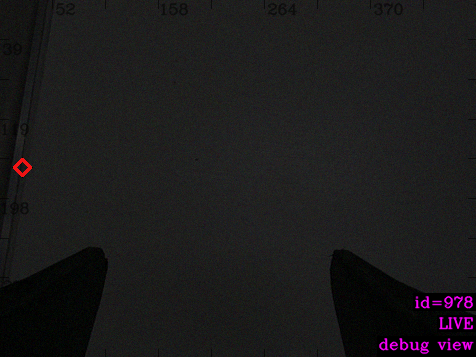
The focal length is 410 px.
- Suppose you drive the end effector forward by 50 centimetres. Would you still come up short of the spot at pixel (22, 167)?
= no
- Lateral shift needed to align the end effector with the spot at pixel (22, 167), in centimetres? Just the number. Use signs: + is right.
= -23.5
